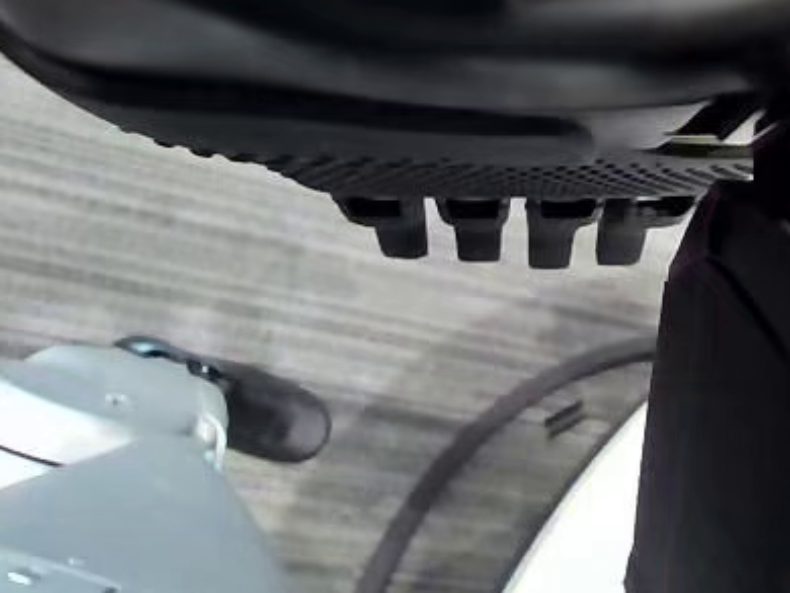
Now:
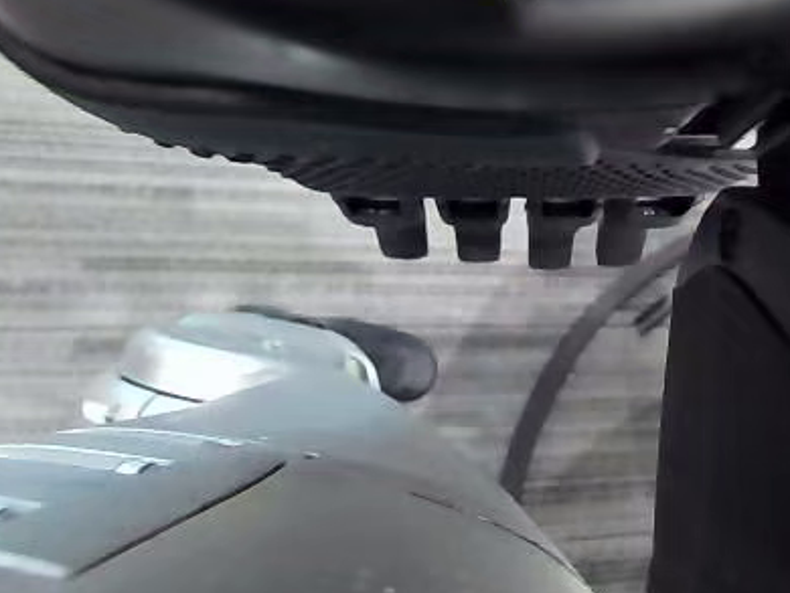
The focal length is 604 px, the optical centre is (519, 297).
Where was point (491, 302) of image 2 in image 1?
[402, 375]
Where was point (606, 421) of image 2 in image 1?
[495, 523]
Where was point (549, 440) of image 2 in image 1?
[430, 532]
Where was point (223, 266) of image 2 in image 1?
[137, 289]
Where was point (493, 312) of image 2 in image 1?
[401, 386]
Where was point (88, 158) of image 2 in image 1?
[32, 160]
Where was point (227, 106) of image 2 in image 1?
on the gripper
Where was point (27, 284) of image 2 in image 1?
out of view
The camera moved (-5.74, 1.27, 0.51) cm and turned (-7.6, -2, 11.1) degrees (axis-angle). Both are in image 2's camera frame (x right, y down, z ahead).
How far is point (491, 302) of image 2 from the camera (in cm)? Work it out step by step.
In image 1: (402, 375)
Lens distortion: small
With the camera's turn undone = (402, 375) rotated by (7.6, 2, -11.1) degrees = (434, 313)
Parallax in x = 434 - 491 = -57 px
Pixels from centre = 434 - 519 = -85 px
Depth = (focal length * move right - pixels from centre * move ahead) / parallax = (604 * (-5.74) - (-85) * 0.51) / (-57) = (-3466.96 - (-43.35)) / (-57) = -3423.61 / (-57) = 60.1 cm
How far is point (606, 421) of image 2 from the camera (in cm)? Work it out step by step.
In image 1: (495, 523)
Lens distortion: small
With the camera's turn undone = (495, 523) rotated by (7.6, 2, -11.1) degrees = (551, 434)
Parallax in x = 551 - 606 = -55 px
Pixels from centre = 551 - 519 = 32 px
Depth = (focal length * move right - pixels from centre * move ahead) / parallax = (604 * (-5.74) - 32 * 0.51) / (-55) = (-3466.96 - 16.32) / (-55) = -3483.28 / (-55) = 63.3 cm
